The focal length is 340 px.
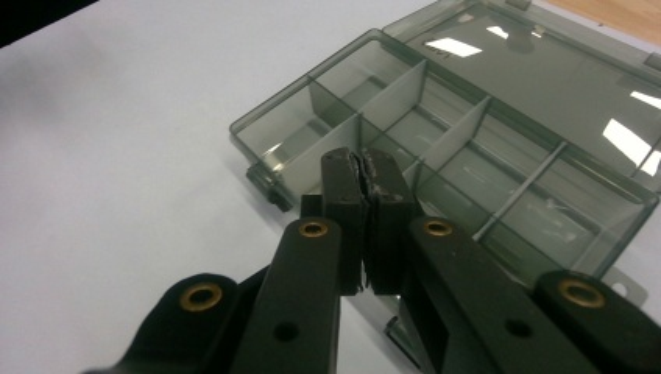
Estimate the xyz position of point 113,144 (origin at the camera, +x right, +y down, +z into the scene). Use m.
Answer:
(-0.170, -0.033, 0.264)

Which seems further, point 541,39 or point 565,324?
point 541,39

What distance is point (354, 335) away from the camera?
7.17 inches

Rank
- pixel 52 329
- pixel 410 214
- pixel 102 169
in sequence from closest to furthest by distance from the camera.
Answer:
pixel 410 214 < pixel 52 329 < pixel 102 169

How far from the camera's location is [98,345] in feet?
0.629

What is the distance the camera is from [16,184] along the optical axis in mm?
254

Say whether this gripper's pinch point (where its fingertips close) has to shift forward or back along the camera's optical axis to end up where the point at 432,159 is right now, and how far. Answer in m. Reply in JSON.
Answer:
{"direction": "forward", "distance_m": 0.089}

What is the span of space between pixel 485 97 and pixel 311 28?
0.179m

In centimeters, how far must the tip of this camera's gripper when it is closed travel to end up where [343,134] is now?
10.4

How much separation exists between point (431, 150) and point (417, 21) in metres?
0.171

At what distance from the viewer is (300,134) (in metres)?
0.250

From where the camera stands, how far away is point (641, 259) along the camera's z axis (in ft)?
0.622

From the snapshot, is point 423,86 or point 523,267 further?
point 423,86

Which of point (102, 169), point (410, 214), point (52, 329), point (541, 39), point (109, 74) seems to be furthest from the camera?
point (109, 74)

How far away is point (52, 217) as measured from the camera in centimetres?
23.6

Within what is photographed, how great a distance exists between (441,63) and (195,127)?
203 millimetres

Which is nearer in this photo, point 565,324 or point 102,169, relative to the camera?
point 565,324

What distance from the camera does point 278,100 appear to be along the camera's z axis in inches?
8.81

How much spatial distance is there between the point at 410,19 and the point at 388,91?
129 mm

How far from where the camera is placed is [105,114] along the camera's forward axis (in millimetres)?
282

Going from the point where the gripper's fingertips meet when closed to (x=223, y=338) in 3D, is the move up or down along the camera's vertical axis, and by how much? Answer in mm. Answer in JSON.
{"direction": "down", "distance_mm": 17}

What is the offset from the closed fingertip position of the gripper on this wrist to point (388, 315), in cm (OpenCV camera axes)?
(2.4, 6.4, 7.3)

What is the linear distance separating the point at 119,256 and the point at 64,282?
0.036 meters

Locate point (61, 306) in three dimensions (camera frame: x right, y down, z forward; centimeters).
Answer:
(-16.3, 7.3, 20.5)

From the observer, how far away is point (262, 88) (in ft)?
0.917

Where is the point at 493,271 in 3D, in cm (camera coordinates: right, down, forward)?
(3.0, 1.6, 6.1)

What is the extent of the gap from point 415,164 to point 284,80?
15.0 cm
